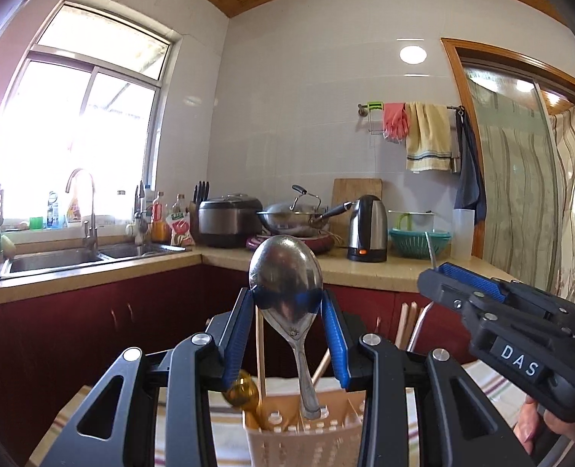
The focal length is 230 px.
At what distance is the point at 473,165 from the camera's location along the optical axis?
0.782m

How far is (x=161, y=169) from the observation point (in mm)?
1273

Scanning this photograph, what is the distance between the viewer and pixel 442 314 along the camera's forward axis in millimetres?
521

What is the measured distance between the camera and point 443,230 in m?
0.959

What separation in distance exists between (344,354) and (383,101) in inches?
52.39

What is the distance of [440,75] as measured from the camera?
86.8 centimetres

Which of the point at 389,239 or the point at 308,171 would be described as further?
the point at 308,171

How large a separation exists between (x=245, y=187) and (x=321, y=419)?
1389mm

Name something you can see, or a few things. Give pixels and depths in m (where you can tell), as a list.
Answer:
- steel spoon (285, 271): 0.115 m
- sink (51, 260)
- beige slotted utensil basket (307, 456)
- amber spoon (242, 391): 0.188 m
- striped cloth (227, 444)

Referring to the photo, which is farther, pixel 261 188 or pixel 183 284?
pixel 261 188

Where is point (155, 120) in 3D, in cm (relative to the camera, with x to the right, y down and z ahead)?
(-87.2, -75.0, 124.3)

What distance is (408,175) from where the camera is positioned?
1.027 metres

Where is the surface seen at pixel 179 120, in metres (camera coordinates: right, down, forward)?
(-0.734, -0.770, 1.343)

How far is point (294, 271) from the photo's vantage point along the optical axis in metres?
0.115

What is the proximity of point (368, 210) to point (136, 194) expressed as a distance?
3.753 feet

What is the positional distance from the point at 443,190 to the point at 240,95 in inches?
57.35

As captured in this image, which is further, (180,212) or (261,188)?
(261,188)

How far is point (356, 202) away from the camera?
0.750 metres
